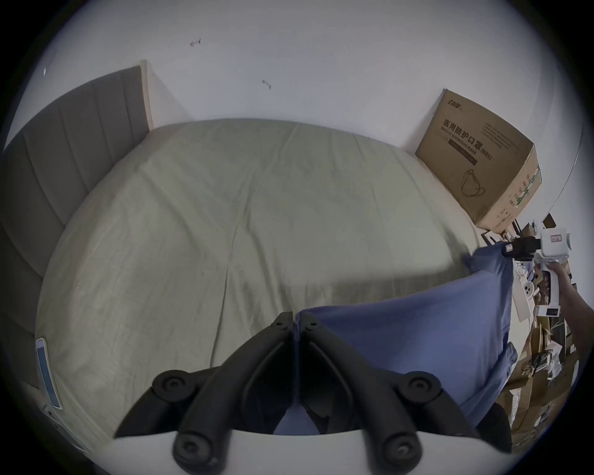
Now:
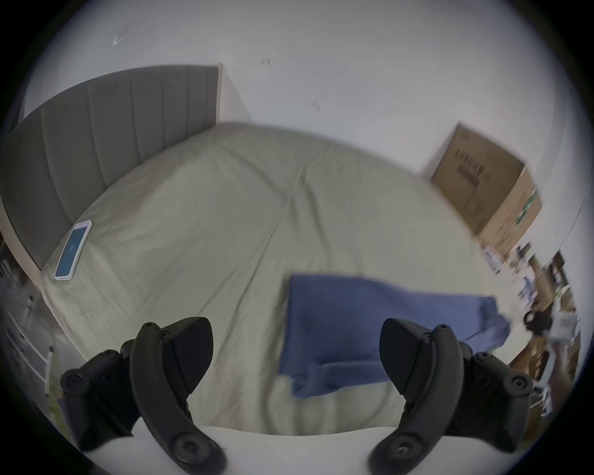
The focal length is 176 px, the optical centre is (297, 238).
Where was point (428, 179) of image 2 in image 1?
[413, 153]
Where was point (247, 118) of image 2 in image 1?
[184, 114]
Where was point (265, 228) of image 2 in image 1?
[192, 347]
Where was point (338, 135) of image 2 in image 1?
[299, 113]
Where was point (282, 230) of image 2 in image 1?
[215, 345]
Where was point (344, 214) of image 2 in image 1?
[313, 275]
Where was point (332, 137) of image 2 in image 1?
[292, 117]
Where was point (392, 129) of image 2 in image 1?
[366, 98]
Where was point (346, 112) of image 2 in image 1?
[306, 84]
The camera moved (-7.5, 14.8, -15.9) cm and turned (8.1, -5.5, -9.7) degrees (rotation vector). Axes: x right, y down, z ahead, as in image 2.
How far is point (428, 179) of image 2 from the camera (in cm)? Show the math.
Same point in image 1: (413, 153)
Lens distortion: too large to triangulate
Estimated depth ≈ 99.0 cm
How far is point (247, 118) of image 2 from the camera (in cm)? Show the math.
Same point in image 1: (184, 114)
Lens distortion: too large to triangulate
Estimated depth ≈ 87.9 cm
